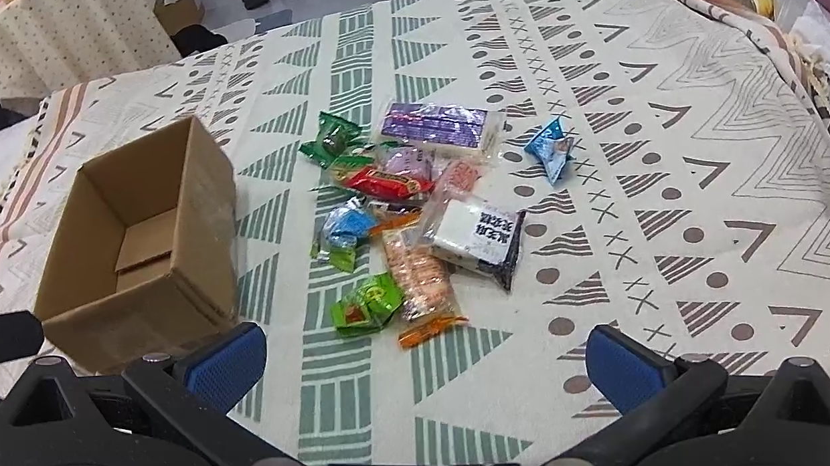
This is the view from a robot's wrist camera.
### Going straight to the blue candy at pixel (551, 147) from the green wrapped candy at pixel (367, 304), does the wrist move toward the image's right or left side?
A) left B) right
B) right

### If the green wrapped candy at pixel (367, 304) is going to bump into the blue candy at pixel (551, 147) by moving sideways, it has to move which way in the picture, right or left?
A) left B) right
B) right

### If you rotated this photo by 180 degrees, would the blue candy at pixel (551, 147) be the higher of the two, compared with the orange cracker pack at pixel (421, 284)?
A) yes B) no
B) no

